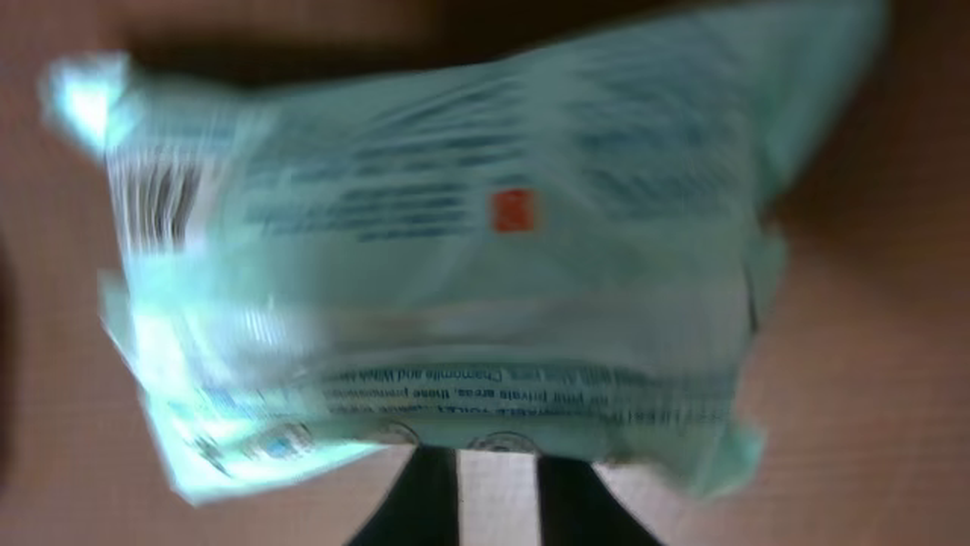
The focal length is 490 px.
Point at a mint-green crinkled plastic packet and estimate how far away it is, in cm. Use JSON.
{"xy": [452, 257], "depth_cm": 8.0}
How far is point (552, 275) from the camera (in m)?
0.08
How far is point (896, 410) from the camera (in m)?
0.10
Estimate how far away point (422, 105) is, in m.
0.09
